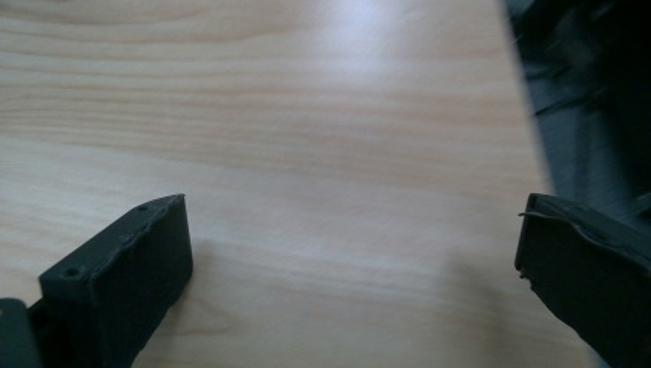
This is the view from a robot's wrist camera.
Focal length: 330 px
Calculate the distance from the spot at column 326, row 63 to the spot at column 114, row 207. [cm] Answer in a sentence. -> That's roughly 10.1 cm.
I wonder if the spot at column 326, row 63 is further away from the camera than the spot at column 114, row 207. Write 1 for yes and 0 for no. -> 1
Say how far the spot at column 625, row 114 is from the spot at column 558, row 36. [cm] Tell me briefly. -> ~40.3 cm
Please verify whether the lens is less than 70 cm from the spot at column 625, row 114. Write 1 for yes and 0 for no. -> 0
Can you estimate how far the spot at column 108, row 302 is from the spot at column 45, row 117 (cm)? Answer in a sentence. -> I get 10.1 cm.
At what distance from the camera does the spot at column 558, row 36 appear (cm)? Tell me briefly. -> Maybe 132.4 cm.
Can you tell how far the spot at column 108, row 302 is from the camera (cm)? Answer in a sentence. -> I'd estimate 5.8 cm.
distance camera the spot at column 630, row 198
[cm] Tell me briefly. -> Roughly 106.1 cm.
